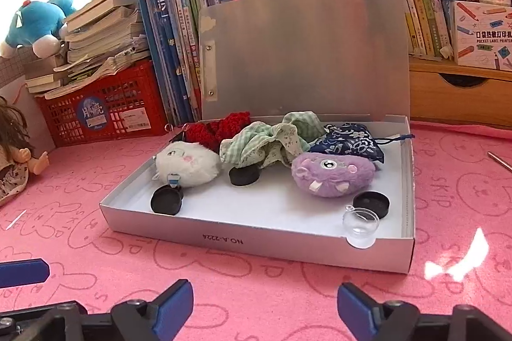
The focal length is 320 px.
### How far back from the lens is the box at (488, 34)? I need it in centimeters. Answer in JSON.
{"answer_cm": 32}

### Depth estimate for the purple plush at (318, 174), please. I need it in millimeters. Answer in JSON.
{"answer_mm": 284}

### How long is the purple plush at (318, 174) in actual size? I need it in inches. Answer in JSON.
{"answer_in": 3}

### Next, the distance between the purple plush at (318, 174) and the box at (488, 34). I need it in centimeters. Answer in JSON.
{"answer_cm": 34}

